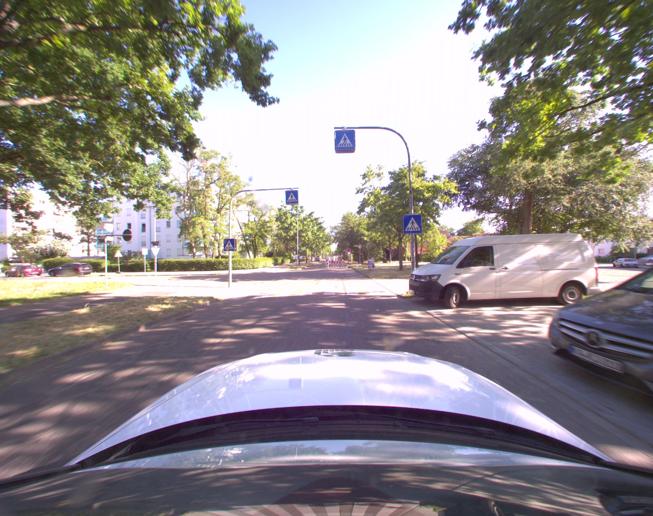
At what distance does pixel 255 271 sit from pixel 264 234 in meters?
18.9

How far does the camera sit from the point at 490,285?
706 cm

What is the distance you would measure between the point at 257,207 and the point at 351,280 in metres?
33.5

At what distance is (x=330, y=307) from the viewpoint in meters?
7.40

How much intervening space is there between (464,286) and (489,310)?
843 mm

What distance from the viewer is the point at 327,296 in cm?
942

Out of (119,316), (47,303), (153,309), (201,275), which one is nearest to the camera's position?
(119,316)

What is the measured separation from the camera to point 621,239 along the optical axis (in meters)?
19.8

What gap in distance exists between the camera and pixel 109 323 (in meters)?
5.85

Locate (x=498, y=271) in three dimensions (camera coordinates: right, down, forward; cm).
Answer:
(485, 44, 708)

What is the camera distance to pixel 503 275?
23.2 ft

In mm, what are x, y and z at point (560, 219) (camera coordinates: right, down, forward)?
(19914, -3212, 21243)

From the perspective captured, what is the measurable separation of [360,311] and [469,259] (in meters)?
4.46

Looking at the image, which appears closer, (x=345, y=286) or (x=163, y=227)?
(x=345, y=286)

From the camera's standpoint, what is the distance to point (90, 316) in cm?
647

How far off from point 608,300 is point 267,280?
1697 centimetres

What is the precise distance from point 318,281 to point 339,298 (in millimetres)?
6530

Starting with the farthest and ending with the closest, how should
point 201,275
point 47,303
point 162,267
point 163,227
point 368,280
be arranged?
1. point 163,227
2. point 162,267
3. point 201,275
4. point 368,280
5. point 47,303

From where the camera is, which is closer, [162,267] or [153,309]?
[153,309]

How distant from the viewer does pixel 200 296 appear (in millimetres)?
10916

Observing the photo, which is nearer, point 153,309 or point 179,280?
point 153,309

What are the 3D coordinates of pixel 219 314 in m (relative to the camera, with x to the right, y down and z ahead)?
(-3.30, 1.68, 7.26)

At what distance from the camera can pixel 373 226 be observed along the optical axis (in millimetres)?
39564
